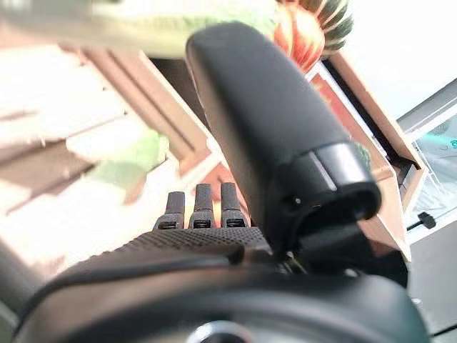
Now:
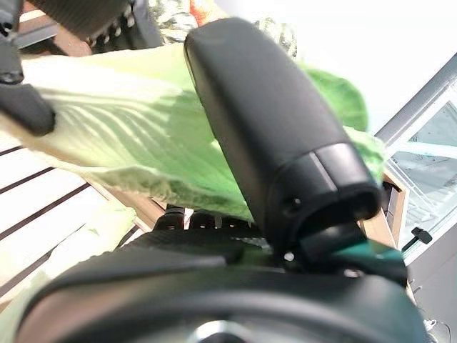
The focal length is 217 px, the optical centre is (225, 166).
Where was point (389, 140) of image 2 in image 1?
[418, 122]
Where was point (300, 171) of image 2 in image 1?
on the gripper
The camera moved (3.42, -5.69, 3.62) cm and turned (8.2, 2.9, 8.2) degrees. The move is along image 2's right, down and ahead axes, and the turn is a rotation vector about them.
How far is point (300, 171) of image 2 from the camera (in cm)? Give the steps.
In image 1: it moves with the camera, so can't triangulate
Depth ≈ 4.9 cm
